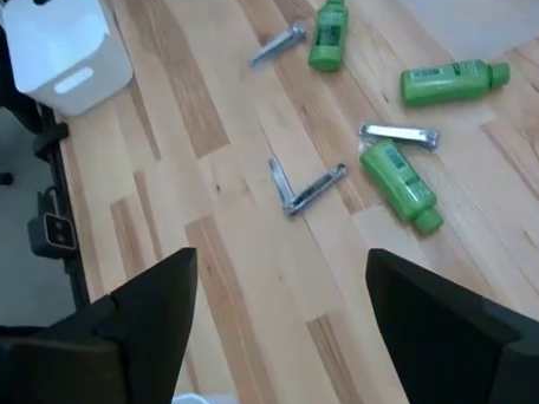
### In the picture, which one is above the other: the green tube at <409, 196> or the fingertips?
The green tube at <409, 196> appears above the fingertips in the picture.

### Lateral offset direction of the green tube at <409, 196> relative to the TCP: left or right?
Easy: right.

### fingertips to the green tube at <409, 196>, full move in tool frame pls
It's 14.3 cm right, 7.0 cm down and 24.5 cm forward in the gripper's frame.

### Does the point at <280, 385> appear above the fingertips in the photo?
No.

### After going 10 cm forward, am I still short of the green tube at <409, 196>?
yes

